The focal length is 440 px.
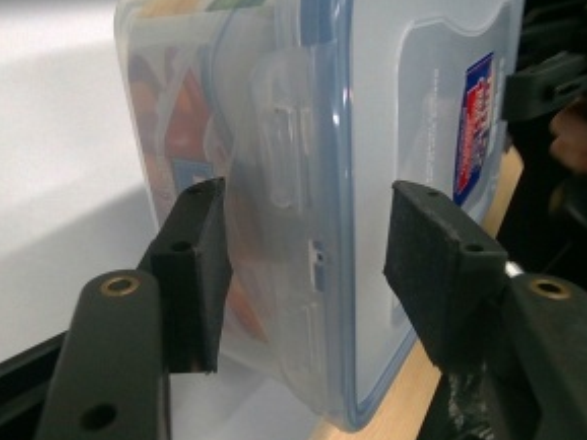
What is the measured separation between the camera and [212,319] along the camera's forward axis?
0.087 m

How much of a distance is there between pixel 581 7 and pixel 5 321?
1.050 feet

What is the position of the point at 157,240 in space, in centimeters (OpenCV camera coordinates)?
(-2.6, 0.4, 8.4)

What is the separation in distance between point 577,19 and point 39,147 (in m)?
0.282

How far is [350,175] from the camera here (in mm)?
100

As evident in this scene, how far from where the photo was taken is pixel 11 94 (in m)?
0.161

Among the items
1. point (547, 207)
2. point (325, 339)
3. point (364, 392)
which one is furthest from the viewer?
point (547, 207)

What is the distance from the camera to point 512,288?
75mm

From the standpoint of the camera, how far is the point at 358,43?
0.096m

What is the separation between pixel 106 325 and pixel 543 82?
0.211 m

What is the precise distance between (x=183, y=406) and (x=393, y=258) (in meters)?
0.085

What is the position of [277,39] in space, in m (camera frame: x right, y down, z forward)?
(-0.004, -0.039, 0.096)

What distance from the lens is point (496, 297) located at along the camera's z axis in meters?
0.082

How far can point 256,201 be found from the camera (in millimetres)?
116

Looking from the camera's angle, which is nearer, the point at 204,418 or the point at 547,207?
the point at 204,418

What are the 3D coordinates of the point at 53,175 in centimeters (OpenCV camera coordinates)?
(-8.6, -1.6, 15.5)

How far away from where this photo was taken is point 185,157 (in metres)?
0.134

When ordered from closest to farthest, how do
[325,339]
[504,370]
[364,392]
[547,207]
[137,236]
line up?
[504,370] → [325,339] → [364,392] → [137,236] → [547,207]

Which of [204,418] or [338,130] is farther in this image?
[204,418]

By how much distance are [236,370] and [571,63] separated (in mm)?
199

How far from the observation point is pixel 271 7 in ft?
0.313

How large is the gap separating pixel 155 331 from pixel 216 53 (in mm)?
72

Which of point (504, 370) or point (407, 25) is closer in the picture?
point (504, 370)
